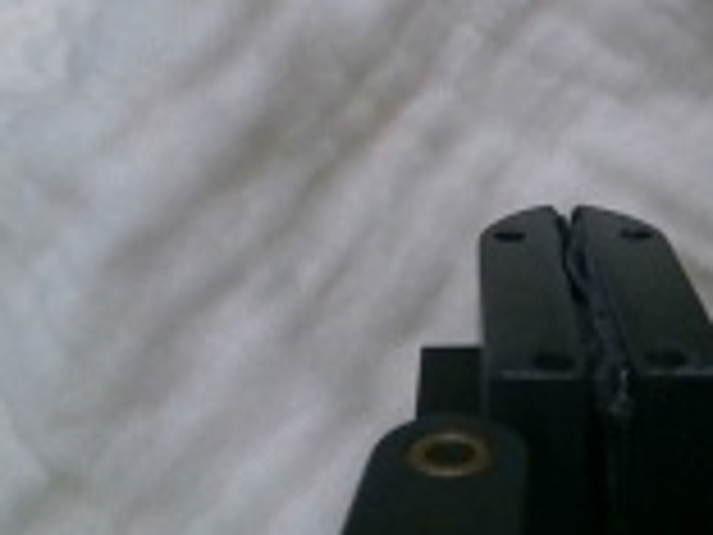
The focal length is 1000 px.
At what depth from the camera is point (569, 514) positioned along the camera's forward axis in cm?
7.6

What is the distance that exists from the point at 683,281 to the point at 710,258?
0.73 inches

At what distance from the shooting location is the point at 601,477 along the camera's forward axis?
0.077 metres

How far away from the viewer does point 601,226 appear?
0.307 ft

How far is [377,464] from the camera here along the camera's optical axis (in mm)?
69

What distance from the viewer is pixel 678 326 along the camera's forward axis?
0.076 m

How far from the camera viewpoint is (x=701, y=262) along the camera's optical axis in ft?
0.328

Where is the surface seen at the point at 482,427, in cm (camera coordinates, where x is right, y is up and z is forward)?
(0.9, -1.2, 7.2)

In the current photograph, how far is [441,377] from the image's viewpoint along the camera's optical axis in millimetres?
85

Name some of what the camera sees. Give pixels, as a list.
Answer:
- cloth [198, 130]

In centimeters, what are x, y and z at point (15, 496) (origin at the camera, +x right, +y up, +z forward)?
(-3.4, -2.3, 10.6)

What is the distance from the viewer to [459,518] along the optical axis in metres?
0.063
